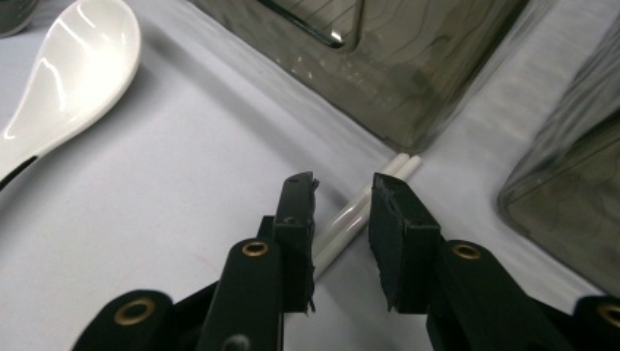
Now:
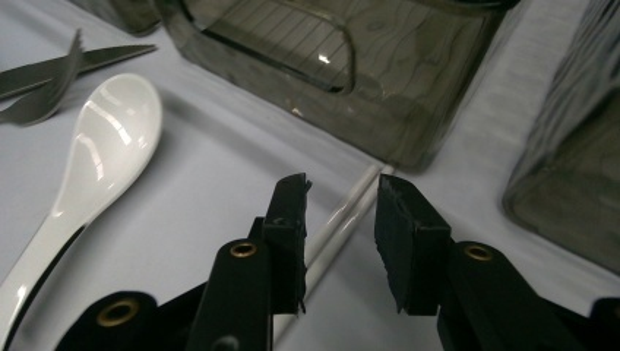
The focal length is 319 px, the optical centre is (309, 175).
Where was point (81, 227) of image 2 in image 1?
[33, 156]
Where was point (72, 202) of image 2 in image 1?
[26, 130]
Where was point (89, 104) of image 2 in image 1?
[60, 22]
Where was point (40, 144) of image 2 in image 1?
out of view
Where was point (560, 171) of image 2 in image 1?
[570, 173]
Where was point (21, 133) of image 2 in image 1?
out of view
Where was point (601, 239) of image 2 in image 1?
[596, 252]
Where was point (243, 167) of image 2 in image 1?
[225, 121]
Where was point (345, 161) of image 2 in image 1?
[337, 131]
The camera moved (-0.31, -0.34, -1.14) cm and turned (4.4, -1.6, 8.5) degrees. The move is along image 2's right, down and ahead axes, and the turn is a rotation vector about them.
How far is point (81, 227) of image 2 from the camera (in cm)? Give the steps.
In image 1: (33, 156)
Lens distortion: small
Without the rotation = (33, 156) rotated by (-4.4, 1.6, -8.5) degrees = (49, 220)
Parallax in x = 49 - 81 = -32 px
Pixels from centre = 49 - 309 = -260 px
Depth = (focal length · move right - pixels from centre · move ahead) / parallax = (319 · (-0.31) - (-260) · (-1.14)) / (-32) = (-98.89 - 296.4) / (-32) = -395.29 / (-32) = 12.4 cm
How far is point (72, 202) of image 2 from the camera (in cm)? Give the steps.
In image 1: (26, 130)
Lens distortion: small
Without the rotation = (26, 130) rotated by (-4.4, 1.6, -8.5) degrees = (41, 196)
Parallax in x = 41 - 72 = -31 px
Pixels from centre = 41 - 309 = -268 px
Depth = (focal length · move right - pixels from centre · move ahead) / parallax = (319 · (-0.31) - (-268) · (-1.14)) / (-31) = (-98.89 - 305.52) / (-31) = -404.41 / (-31) = 13.0 cm
